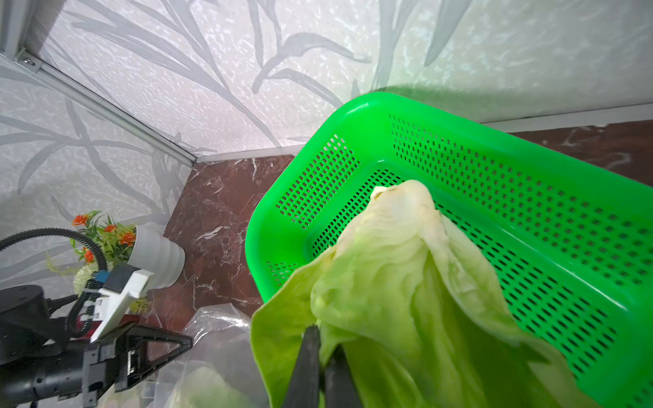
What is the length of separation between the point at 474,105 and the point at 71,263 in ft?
2.942

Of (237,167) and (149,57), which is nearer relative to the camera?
(149,57)

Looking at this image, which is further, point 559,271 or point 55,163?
point 55,163

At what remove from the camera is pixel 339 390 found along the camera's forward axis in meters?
0.062

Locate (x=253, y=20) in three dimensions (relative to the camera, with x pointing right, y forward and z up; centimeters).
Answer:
(-8.4, 29.3, 22.1)

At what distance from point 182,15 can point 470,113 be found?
416 mm

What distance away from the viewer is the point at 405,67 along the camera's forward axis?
291 mm

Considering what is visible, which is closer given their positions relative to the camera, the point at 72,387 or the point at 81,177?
the point at 72,387

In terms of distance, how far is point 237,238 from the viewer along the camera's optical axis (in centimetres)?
47.7

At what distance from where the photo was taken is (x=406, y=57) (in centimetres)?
28.0

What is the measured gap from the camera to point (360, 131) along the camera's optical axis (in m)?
0.322

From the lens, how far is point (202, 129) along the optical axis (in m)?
0.579

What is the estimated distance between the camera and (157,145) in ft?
2.222

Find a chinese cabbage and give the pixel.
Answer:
(395, 268)

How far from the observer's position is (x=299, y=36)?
29.5 cm

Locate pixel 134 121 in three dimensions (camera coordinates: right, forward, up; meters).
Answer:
(-0.503, 0.622, 0.212)

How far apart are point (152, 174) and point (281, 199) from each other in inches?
22.71

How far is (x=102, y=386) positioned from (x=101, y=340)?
0.156 feet
